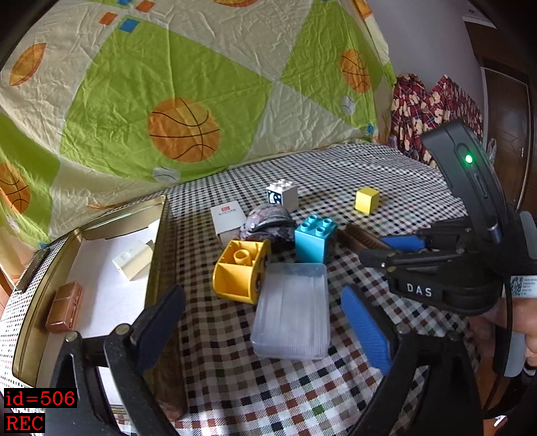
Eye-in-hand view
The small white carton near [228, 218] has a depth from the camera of twenty-five centimetres.
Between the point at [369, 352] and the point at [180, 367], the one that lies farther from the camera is the point at [180, 367].
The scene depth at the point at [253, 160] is fifty centimetres.
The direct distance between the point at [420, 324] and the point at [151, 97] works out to fifty-four centimetres.
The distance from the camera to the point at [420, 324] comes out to twelve centimetres.
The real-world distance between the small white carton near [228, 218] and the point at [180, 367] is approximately seventeen centimetres.
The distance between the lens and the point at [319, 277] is sixteen centimetres.
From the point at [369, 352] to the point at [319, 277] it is nine centimetres.
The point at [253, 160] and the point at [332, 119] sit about twenty-seven centimetres from each other.
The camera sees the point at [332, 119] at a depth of fifty-one centimetres.
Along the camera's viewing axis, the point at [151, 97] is thirty-one centimetres out.
